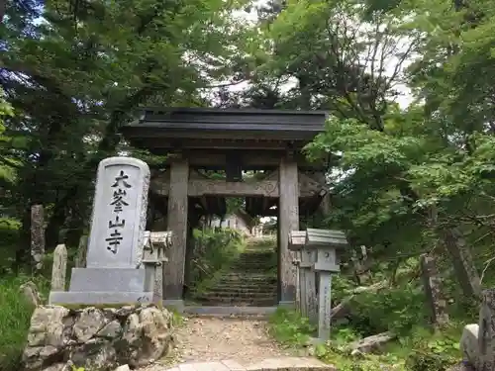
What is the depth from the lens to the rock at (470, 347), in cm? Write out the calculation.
Edges: (471, 323), (471, 364)
Real size across the line of sight ~ 39.8 cm
Size in pixels = 364 - 323 = 41 px
Focal length ~ 440 px
Distance = focal length * real size / size in pixels = 440 * 39.8 / 41 = 427.1 cm
